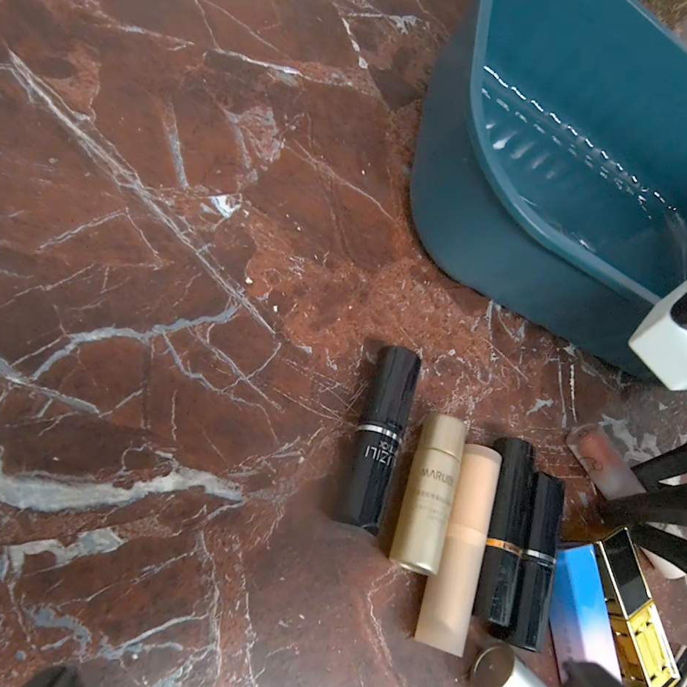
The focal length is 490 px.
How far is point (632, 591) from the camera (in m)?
0.239
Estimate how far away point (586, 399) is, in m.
0.284
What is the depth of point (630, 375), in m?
0.305
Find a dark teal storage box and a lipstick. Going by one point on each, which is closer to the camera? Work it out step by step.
Dark teal storage box: at (601, 169), depth ≈ 32.8 cm
Lipstick: at (397, 367), depth ≈ 21.2 cm
Depths: 21.2 < 32.8
Closer: lipstick
